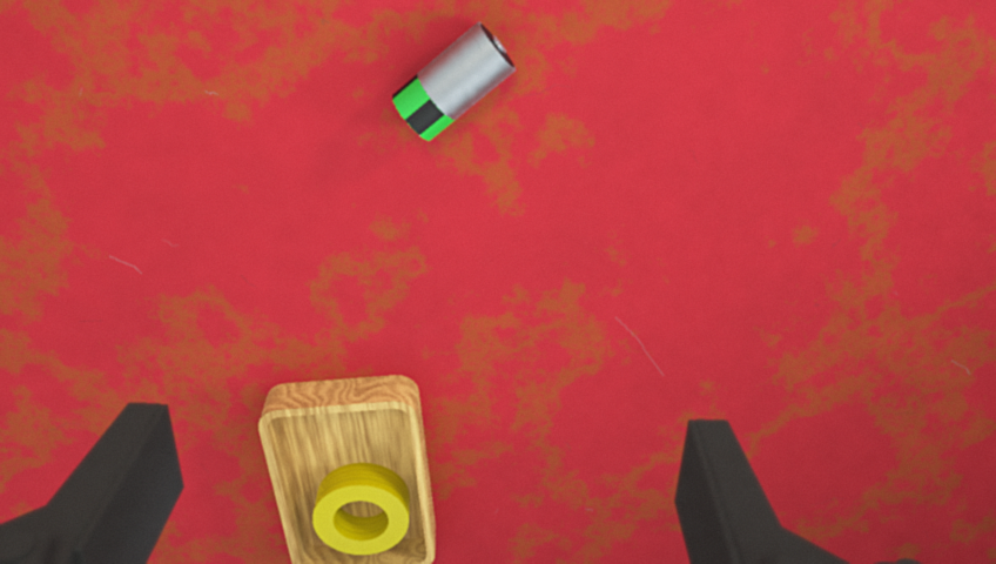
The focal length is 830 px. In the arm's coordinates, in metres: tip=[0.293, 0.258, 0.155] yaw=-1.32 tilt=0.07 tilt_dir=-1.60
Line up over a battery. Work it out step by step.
Battery: pixel (453, 81)
Going straight down, the gripper lands at: (439, 66)
Offset right in the image: about 0.006 m
Offset up in the image: about -0.005 m
Image right, in the arm's axes = (cos(yaw), sin(yaw)) = (cos(-1.32), sin(-1.32)) = (0.248, -0.969)
Image up, in the arm's axes = (-sin(yaw), cos(yaw)) = (0.969, 0.248)
Move = offset right * image right + offset up * image up = 0.006 * (0.248, -0.969) + (-0.005) * (0.969, 0.248) = (-0.003, -0.007) m
Goal = tip + move = (0.293, 0.258) + (-0.003, -0.007) = (0.290, 0.251) m
Distance to move = sqrt((-0.003)^2 + (-0.007)^2) = 0.008 m
Lined up before the move (within 0.02 m)? 0.008 < 0.02, so yes
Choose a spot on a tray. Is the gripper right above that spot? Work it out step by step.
Tray: pixel (342, 444)
Going straight down, the gripper lands at: (439, 66)
Offset right in the image: about -0.056 m
Offset up in the image: about -0.223 m
Image right, in the arm's axes = (cos(yaw), sin(yaw)) = (cos(-1.32), sin(-1.32)) = (0.248, -0.969)
Image up, in the arm's axes = (-sin(yaw), cos(yaw)) = (0.969, 0.248)
Move = offset right * image right + offset up * image up = -0.056 * (0.248, -0.969) + (-0.223) * (0.969, 0.248) = (-0.230, -0.001) m
Goal = tip + move = (0.293, 0.258) + (-0.230, -0.001) = (0.063, 0.257) m
Distance to move = sqrt((-0.230)^2 + (-0.001)^2) = 0.230 m
Lined up (within 0.02 m)? 0.230 >= 0.02, so no
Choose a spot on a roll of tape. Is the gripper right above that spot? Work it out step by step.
Roll of tape: pixel (357, 528)
Going straight down, the gripper lands at: (439, 66)
Offset right in the image: about -0.050 m
Offset up in the image: about -0.279 m
Image right, in the arm's axes = (cos(yaw), sin(yaw)) = (cos(-1.32), sin(-1.32)) = (0.248, -0.969)
Image up, in the arm's axes = (-sin(yaw), cos(yaw)) = (0.969, 0.248)
Move = offset right * image right + offset up * image up = -0.050 * (0.248, -0.969) + (-0.279) * (0.969, 0.248) = (-0.283, -0.021) m
Goal = tip + move = (0.293, 0.258) + (-0.283, -0.021) = (0.010, 0.237) m
Distance to move = sqrt((-0.283)^2 + (-0.021)^2) = 0.284 m
Lined up (within 0.02 m)? 0.284 >= 0.02, so no
